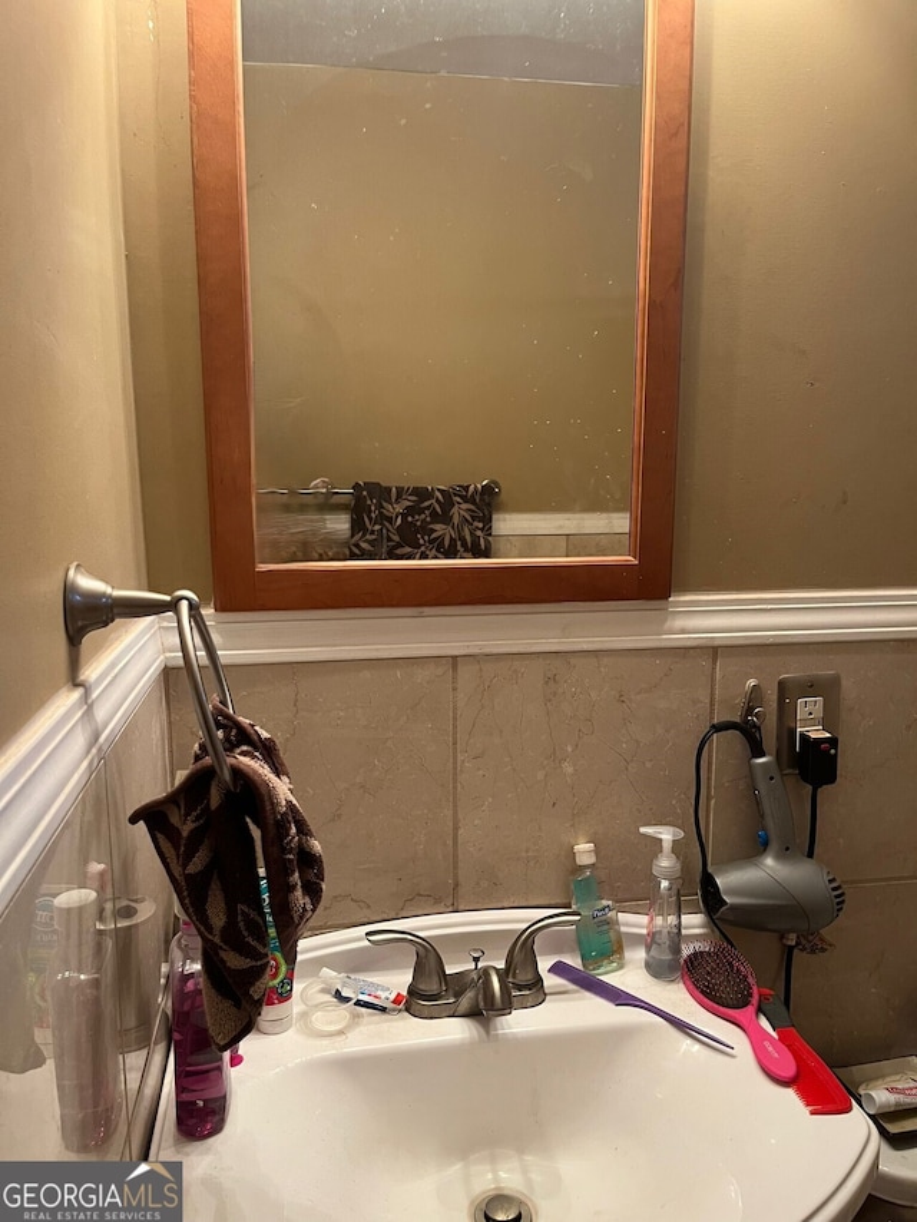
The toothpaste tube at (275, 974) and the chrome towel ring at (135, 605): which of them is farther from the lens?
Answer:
the toothpaste tube
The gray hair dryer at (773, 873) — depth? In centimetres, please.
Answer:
about 115.6 cm
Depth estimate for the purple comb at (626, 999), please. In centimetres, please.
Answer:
about 108.5 cm
